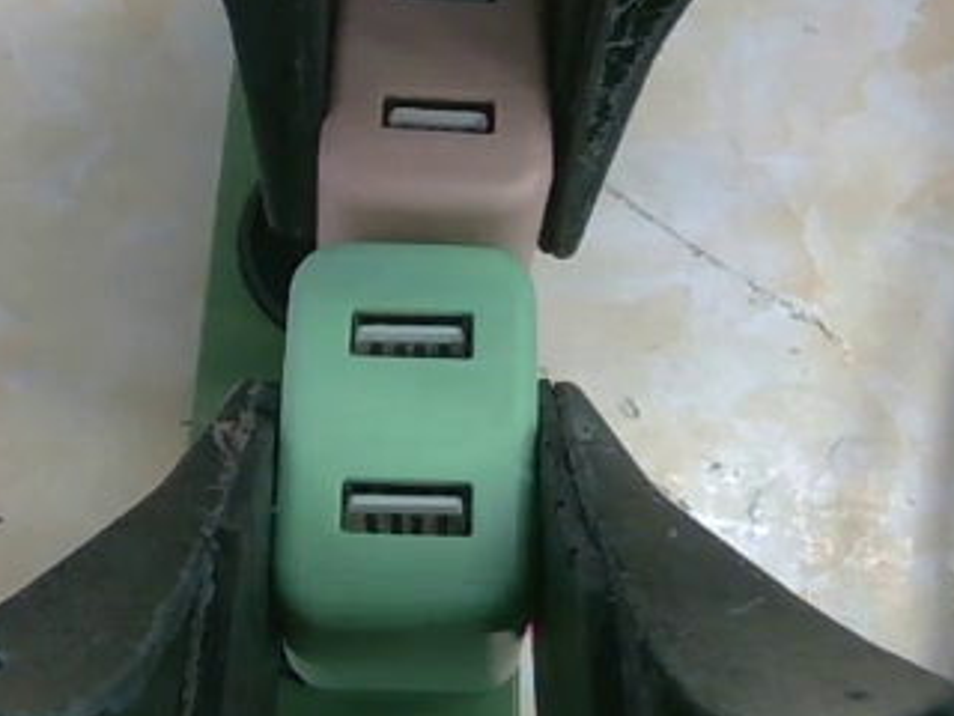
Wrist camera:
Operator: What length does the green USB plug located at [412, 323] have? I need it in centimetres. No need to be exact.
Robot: Roughly 4 cm
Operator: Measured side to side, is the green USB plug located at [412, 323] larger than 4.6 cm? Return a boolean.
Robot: False
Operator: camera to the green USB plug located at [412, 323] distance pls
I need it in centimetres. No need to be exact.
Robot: Roughly 13 cm
